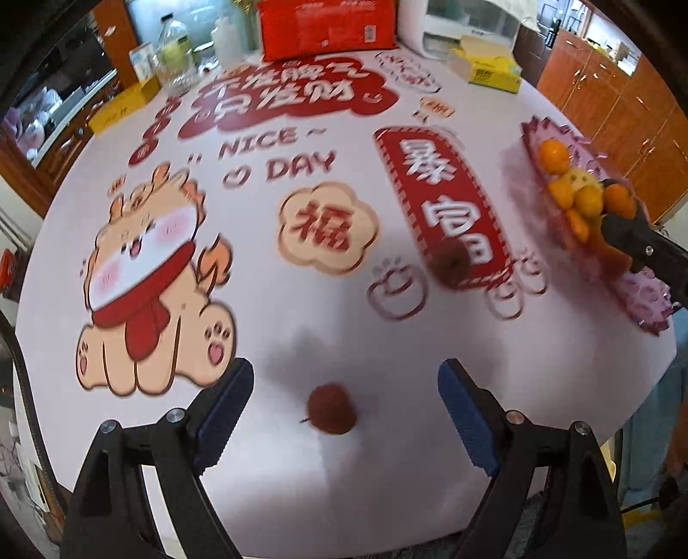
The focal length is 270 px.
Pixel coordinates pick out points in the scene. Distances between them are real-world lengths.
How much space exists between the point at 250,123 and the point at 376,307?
0.278m

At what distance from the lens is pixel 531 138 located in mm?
187

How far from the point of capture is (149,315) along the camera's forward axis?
0.594 feet

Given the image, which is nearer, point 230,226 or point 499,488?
point 499,488

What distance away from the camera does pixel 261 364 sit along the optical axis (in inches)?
6.70

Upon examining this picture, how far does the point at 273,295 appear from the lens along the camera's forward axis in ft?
0.617

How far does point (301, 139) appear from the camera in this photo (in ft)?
0.831

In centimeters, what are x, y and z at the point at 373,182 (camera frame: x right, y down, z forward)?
(2.8, -10.1, 22.8)

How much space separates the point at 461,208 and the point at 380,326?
136mm

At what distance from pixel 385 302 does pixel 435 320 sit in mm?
39

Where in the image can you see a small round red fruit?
[331,409]

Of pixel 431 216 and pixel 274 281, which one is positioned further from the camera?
pixel 431 216

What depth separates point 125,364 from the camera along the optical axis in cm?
16.5

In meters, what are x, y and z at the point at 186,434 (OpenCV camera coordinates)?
(-0.049, 0.045, 0.064)

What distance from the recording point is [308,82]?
31.5cm

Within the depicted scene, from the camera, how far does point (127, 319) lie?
179 millimetres

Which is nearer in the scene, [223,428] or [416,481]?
[223,428]

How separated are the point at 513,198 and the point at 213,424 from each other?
310mm
